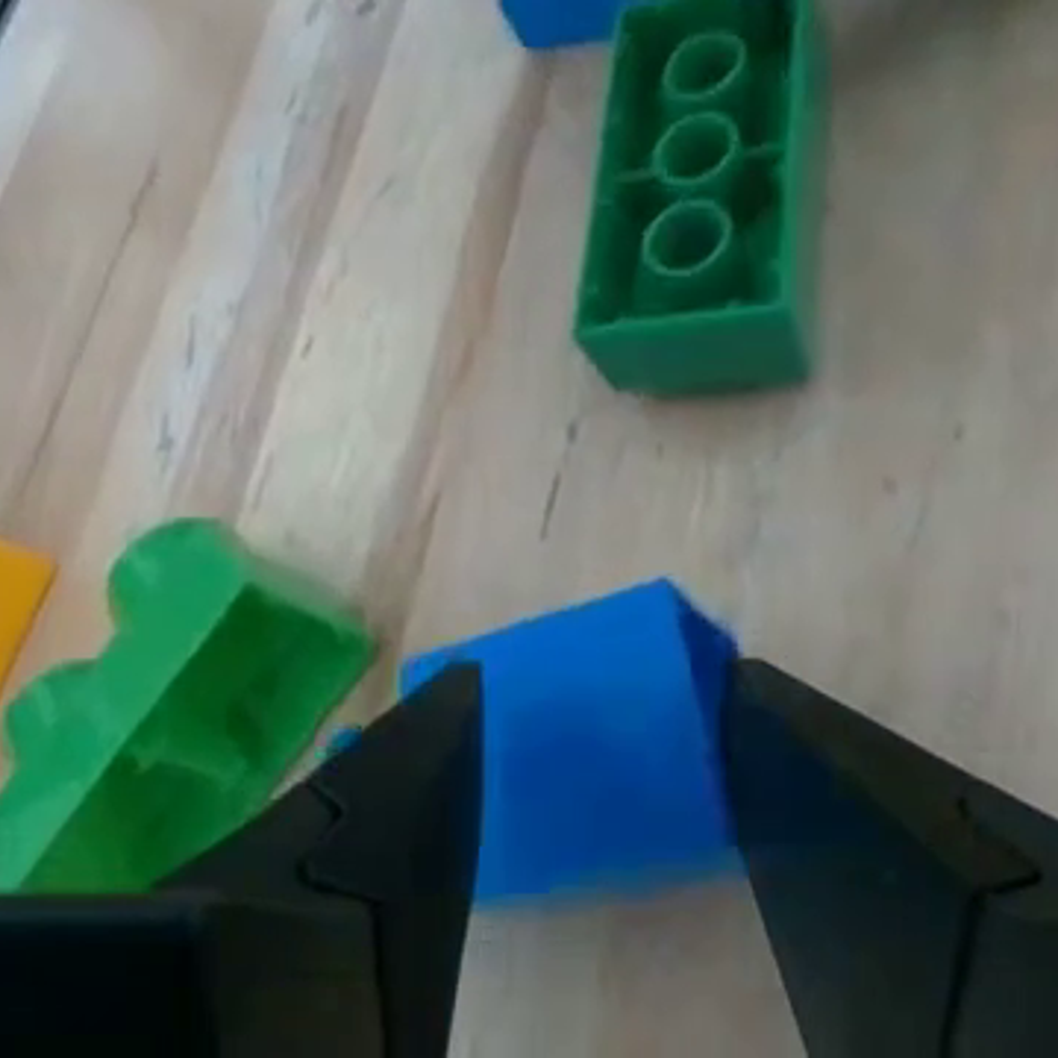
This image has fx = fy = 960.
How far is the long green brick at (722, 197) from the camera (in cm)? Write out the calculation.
True span ≈ 3.4 cm
Edges: (595, 191), (818, 202)
Span in the image = sqrt((818 - 595)^2 + (202 - 191)^2) = 223 px
Depth = focal length * true span / span in the image = 960 * 3.4 / 223 = 14.6 cm
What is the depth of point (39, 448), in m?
0.233
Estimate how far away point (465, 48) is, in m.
0.212
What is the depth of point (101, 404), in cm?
22.8
